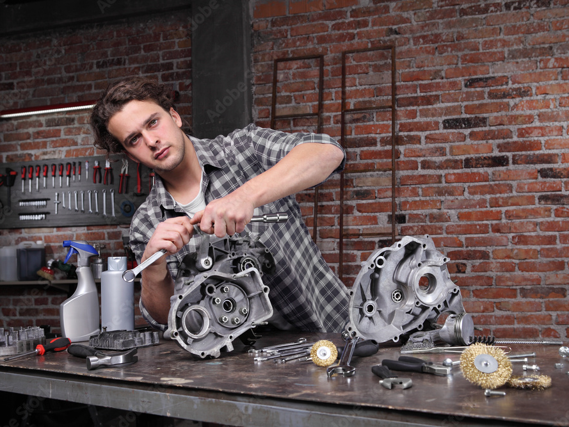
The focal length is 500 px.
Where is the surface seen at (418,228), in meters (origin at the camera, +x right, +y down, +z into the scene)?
(1.00, 0.11, 3.74)

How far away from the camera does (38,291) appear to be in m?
4.56

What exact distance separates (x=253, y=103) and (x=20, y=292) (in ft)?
9.07

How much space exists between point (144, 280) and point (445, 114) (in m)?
2.75

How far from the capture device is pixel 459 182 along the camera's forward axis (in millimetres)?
3679

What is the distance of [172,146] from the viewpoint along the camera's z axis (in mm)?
1864

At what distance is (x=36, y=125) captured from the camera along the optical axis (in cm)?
462

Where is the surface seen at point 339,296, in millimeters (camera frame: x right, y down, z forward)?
(238, 357, 2181)

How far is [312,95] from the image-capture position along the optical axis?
157 inches

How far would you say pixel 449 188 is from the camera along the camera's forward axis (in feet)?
12.1

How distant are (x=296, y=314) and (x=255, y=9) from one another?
3.05m

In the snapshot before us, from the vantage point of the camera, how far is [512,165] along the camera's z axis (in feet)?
11.8

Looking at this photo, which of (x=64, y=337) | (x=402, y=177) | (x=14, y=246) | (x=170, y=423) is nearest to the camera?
(x=170, y=423)

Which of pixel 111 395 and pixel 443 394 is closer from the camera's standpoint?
pixel 443 394

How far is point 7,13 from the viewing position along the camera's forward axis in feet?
15.0

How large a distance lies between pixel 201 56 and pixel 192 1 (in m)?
0.49

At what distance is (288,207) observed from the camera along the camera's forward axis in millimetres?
2127

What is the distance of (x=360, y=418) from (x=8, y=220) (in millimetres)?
4597

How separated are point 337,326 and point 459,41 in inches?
102

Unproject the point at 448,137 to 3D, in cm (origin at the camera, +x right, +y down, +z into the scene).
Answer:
(120, -56, 371)

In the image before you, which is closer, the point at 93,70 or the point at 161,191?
the point at 161,191

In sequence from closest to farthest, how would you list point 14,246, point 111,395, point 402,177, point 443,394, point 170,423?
point 443,394 < point 111,395 < point 170,423 < point 402,177 < point 14,246

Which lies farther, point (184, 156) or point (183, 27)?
point (183, 27)
